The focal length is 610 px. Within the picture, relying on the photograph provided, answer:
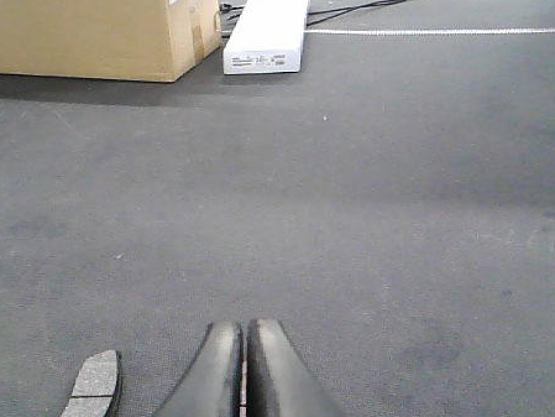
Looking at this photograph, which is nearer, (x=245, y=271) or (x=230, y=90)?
(x=245, y=271)

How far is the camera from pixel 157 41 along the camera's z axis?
1.070 m

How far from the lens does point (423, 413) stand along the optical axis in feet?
1.450

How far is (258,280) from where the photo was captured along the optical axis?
582 mm

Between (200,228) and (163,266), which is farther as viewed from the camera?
(200,228)

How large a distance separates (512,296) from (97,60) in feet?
2.821

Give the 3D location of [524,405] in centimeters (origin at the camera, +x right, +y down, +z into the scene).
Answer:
(17.4, 13.9, 44.6)

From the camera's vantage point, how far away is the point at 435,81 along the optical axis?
1044 mm

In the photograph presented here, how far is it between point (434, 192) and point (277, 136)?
10.06 inches

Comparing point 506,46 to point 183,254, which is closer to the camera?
point 183,254

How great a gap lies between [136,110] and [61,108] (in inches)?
5.44

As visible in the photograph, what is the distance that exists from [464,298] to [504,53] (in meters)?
0.738

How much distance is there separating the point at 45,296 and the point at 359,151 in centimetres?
44.2

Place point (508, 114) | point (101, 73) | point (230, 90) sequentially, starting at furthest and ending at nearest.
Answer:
point (101, 73)
point (230, 90)
point (508, 114)

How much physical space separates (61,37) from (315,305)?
2.694ft

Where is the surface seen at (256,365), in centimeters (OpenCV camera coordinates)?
(-0.4, 2.8, 10.7)

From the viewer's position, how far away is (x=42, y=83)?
1.149 m

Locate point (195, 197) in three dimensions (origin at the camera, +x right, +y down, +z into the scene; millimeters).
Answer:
(-98, -13, 731)

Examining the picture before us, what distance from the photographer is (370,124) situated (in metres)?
0.898

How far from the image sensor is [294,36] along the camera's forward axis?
45.31 inches

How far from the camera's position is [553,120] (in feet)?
2.865

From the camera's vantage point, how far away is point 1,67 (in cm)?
118.7

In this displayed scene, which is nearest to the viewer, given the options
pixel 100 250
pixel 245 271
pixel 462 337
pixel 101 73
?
pixel 462 337
